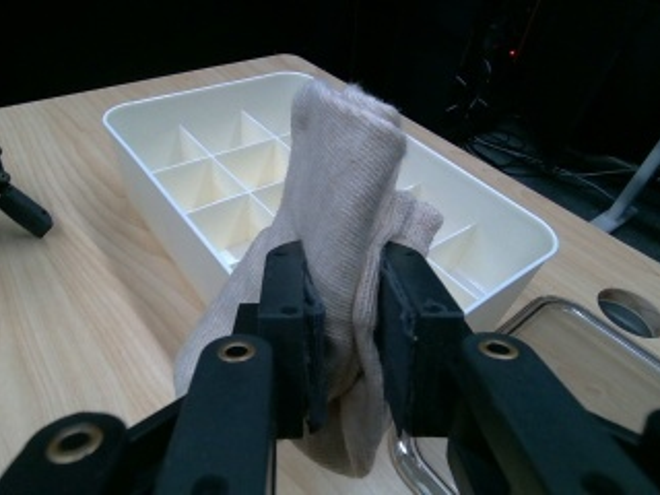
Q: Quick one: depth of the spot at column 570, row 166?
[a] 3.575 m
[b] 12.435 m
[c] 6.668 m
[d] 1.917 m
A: d
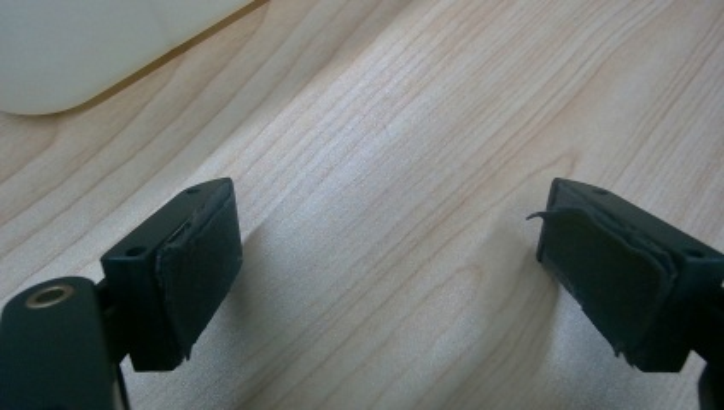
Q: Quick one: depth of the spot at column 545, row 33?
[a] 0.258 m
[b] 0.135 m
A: b
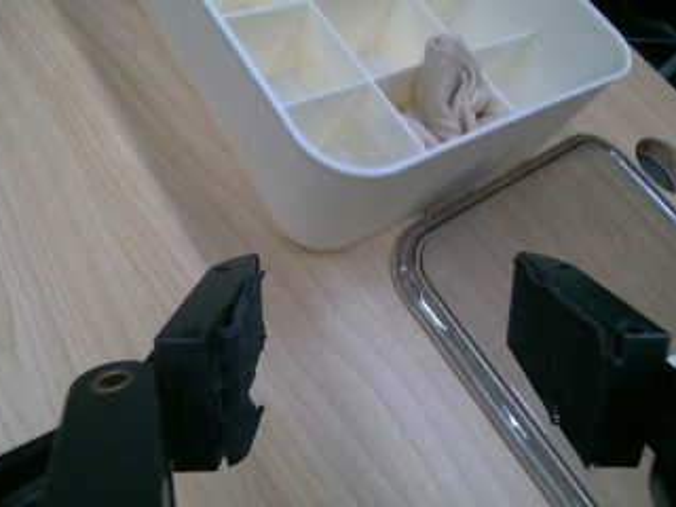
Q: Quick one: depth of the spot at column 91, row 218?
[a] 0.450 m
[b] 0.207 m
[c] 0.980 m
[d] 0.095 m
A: b
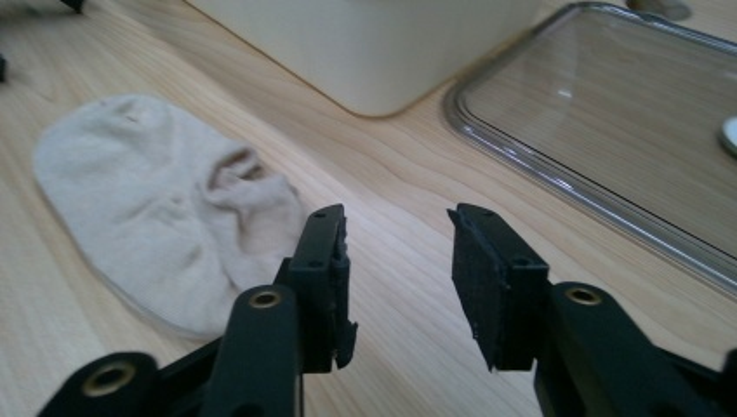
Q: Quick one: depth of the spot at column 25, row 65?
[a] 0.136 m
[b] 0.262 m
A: b
